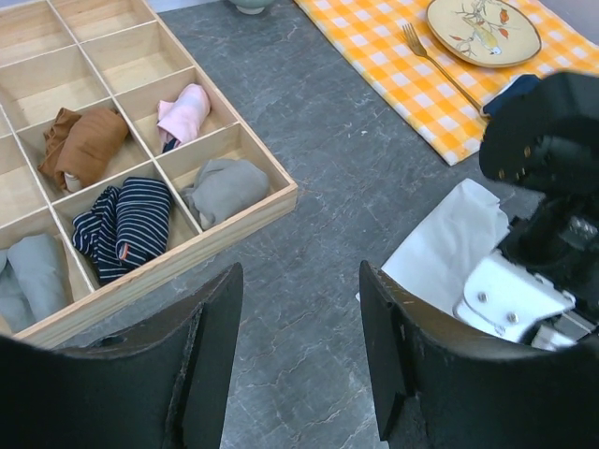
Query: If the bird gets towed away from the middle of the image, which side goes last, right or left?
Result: left
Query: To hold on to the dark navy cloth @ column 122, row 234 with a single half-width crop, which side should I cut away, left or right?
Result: right
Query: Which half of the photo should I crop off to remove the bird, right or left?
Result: right
